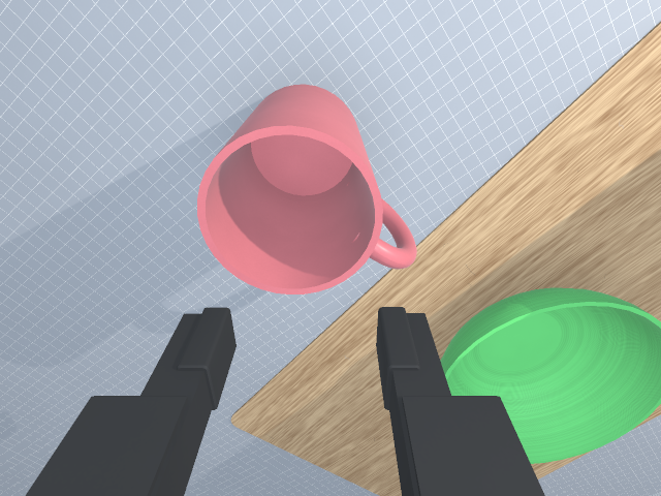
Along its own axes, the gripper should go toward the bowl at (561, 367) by 8 inches right and 6 inches down.
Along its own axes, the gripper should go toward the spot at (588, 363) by 9 inches right and 6 inches down.
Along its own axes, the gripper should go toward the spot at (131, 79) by 4 inches left and 2 inches up.
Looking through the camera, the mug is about 10 inches away.
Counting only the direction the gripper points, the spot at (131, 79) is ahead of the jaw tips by 5 inches.
